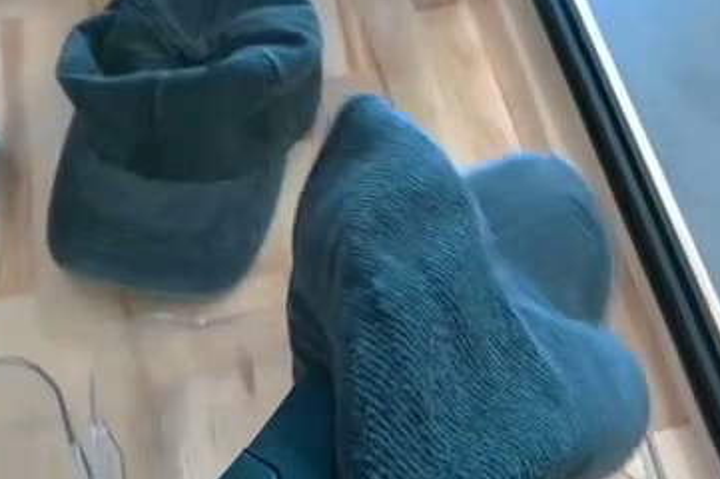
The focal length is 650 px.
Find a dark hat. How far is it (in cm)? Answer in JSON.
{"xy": [190, 32], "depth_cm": 43.9}
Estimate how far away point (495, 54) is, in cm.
49.4
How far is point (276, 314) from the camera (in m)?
0.427
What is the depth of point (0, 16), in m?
0.512
